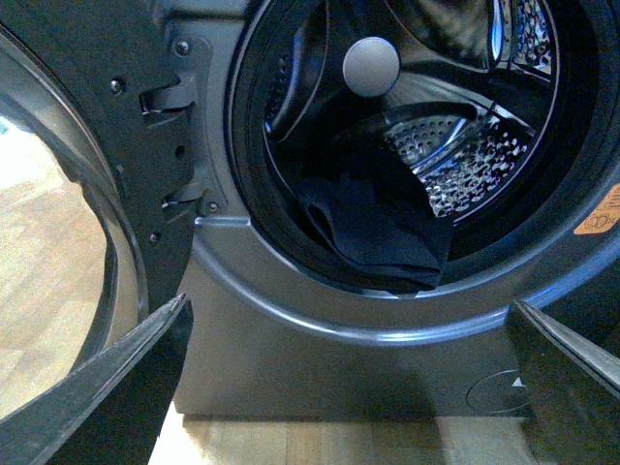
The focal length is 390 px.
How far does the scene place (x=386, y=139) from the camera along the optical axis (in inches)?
31.85

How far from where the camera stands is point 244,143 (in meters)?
0.357

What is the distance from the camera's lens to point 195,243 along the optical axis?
0.411 meters

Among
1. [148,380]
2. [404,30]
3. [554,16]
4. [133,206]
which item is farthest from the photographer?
[404,30]

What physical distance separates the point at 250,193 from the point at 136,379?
12.65 inches

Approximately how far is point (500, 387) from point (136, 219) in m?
0.545

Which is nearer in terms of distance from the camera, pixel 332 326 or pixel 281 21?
pixel 281 21

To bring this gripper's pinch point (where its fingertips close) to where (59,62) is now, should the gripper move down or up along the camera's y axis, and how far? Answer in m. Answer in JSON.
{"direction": "up", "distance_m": 0.116}

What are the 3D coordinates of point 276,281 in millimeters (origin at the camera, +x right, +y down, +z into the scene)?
(-38, 50, 450)

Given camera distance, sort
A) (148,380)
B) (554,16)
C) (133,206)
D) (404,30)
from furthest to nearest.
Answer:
(404,30) > (554,16) > (133,206) > (148,380)

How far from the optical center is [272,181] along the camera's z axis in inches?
15.84

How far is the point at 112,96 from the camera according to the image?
0.814 feet

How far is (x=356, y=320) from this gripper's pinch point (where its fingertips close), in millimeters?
400

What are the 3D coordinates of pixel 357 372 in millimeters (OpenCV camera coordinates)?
(68, 187, 539)

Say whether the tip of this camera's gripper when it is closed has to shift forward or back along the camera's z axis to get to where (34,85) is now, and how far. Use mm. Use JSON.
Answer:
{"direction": "forward", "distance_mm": 96}

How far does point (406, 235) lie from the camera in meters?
0.463

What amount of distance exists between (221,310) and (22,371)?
0.468 m

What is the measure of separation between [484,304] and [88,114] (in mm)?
455

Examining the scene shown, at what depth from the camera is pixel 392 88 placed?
748mm

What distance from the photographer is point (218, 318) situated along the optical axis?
1.554 feet

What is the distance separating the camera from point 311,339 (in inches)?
19.49

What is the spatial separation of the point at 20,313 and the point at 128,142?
0.661 metres

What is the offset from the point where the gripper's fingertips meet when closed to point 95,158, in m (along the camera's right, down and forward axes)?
(-0.142, -0.068, 0.134)

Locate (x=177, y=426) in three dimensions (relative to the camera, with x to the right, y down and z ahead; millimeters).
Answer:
(-210, 300, 611)

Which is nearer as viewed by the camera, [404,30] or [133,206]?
[133,206]

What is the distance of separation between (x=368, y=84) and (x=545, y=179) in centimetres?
41.1

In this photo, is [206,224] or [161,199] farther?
[206,224]
